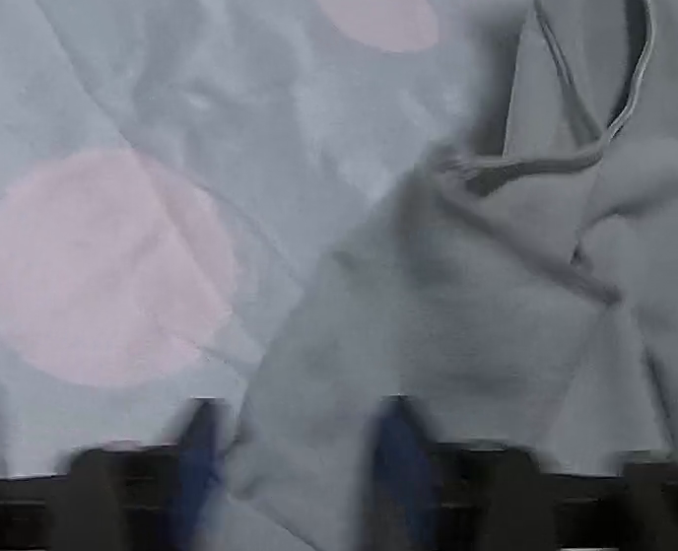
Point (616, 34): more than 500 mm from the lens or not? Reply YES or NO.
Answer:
NO
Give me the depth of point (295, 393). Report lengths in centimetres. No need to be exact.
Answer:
around 18 cm
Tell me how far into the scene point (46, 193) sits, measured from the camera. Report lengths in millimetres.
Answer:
around 197 mm
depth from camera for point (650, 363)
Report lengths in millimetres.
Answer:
around 227 mm
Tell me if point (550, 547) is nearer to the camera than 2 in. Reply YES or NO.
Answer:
NO
